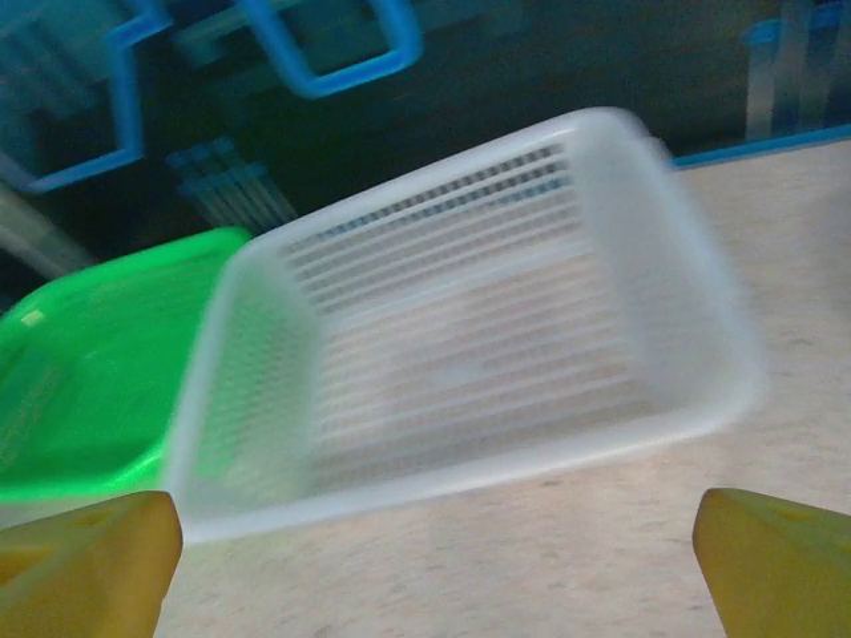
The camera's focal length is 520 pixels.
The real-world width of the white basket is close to 35.6 centimeters.
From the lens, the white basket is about 41.9 centimeters away.
